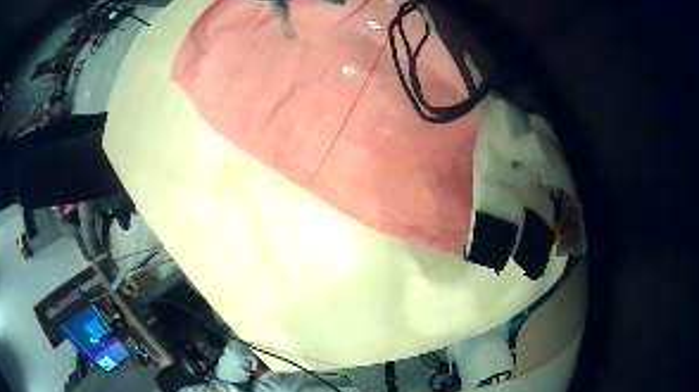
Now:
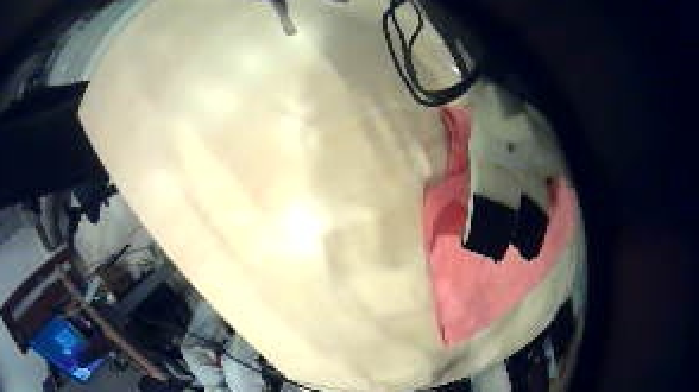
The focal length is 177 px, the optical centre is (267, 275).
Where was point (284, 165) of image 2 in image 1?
[181, 156]
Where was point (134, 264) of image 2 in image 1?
[161, 266]
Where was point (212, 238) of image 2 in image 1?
[166, 207]
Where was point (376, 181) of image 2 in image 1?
[215, 146]
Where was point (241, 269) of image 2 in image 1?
[181, 224]
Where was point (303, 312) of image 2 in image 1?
[217, 251]
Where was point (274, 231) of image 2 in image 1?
[186, 193]
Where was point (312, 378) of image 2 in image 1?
[258, 337]
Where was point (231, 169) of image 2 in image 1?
[166, 165]
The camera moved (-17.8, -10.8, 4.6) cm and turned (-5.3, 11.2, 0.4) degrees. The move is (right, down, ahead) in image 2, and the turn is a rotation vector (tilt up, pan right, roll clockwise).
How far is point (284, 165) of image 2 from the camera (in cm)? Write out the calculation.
Match in image 1: (181, 156)
Lens distortion: too large to triangulate
Depth ≈ 12.2 cm
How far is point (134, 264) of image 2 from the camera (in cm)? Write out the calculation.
Match in image 1: (161, 266)
Lens distortion: too large to triangulate
Depth ≈ 164.3 cm
